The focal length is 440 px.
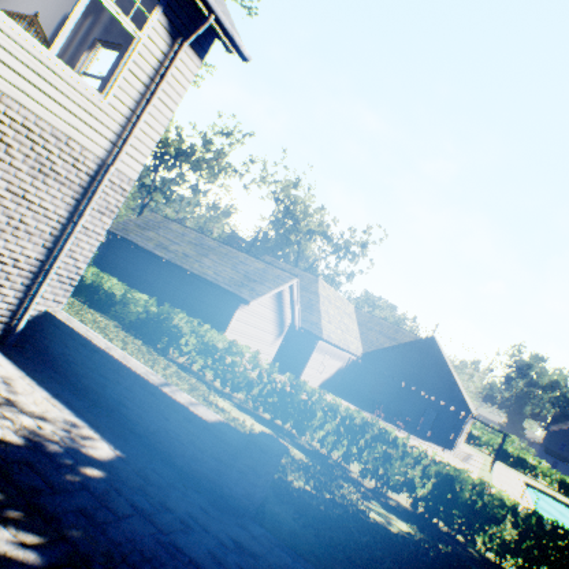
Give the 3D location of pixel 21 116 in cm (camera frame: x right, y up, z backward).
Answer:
(-371, 239, -695)

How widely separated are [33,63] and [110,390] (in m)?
4.84

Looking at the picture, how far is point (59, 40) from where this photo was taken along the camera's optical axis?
6.99 metres

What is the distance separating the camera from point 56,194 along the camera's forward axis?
773 centimetres

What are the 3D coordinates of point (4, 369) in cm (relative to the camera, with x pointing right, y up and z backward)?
(-402, -127, -697)

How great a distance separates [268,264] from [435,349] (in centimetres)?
1885

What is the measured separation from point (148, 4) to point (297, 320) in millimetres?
17605

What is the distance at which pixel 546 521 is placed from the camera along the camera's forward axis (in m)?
10.9

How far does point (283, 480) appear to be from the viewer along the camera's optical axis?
8636 millimetres

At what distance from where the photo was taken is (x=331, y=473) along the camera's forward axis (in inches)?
492

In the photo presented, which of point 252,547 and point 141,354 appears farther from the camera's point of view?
point 141,354

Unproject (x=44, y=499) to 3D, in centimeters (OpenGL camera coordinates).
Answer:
(-220, -202, -436)

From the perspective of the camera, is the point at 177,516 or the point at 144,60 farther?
the point at 144,60

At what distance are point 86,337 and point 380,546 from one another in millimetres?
6334

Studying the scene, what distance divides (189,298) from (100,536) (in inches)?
743

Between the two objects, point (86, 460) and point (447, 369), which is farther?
point (447, 369)

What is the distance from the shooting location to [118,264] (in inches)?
1009

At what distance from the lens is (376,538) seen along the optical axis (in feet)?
27.4

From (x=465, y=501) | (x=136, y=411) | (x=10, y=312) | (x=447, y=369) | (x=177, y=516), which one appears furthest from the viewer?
(x=447, y=369)

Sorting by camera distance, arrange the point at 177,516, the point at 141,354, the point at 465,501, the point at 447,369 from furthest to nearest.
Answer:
the point at 447,369, the point at 141,354, the point at 465,501, the point at 177,516

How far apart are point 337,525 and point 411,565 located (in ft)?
6.66

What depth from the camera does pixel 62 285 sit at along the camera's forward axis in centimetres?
837

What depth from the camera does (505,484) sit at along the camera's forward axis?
1127 inches
